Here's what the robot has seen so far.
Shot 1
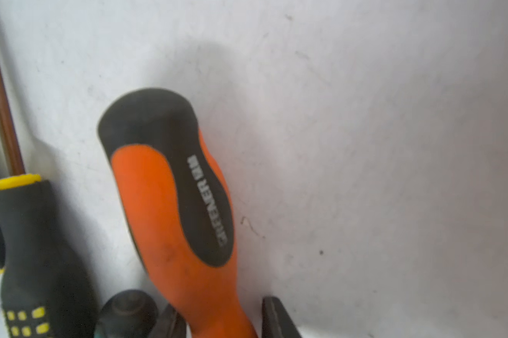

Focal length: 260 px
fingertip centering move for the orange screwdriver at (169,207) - 1.4 cm to the left and 5.1 cm up.
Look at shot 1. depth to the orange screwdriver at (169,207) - 6.4 cm.
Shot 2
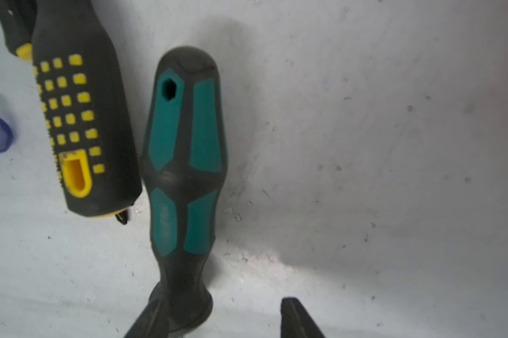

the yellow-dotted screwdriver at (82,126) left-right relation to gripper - Left.
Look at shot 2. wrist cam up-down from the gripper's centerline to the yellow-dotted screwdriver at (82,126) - 6.1 cm up.
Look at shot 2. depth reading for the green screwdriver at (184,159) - 7.8 cm.
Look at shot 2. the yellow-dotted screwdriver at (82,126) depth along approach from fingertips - 1.8 cm.
